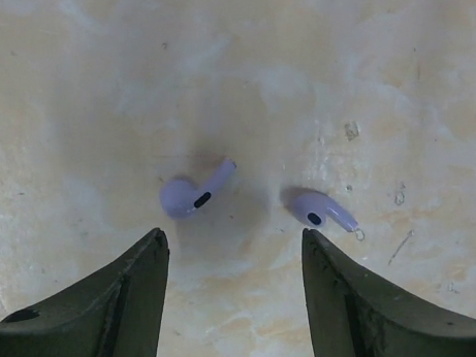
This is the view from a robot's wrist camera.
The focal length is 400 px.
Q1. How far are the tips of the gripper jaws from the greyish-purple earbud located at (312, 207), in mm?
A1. The greyish-purple earbud located at (312, 207) is 40 millimetres away.

